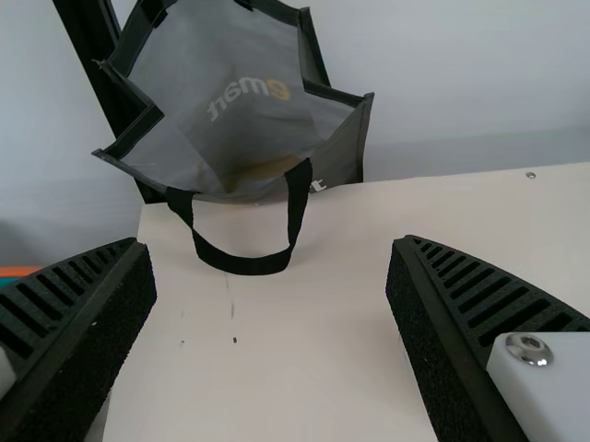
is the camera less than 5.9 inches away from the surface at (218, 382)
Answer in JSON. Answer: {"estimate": false}
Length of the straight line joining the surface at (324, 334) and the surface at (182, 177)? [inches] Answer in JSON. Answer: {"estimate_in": 10.0}
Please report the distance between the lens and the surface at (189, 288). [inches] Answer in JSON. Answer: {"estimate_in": 17.4}
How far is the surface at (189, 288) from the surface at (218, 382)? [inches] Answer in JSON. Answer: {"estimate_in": 4.7}
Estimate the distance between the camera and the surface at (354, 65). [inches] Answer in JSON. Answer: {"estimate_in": 24.2}
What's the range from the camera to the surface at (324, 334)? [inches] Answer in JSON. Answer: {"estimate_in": 16.0}
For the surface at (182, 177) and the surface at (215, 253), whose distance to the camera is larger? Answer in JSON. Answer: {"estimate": "surface at (182, 177)"}
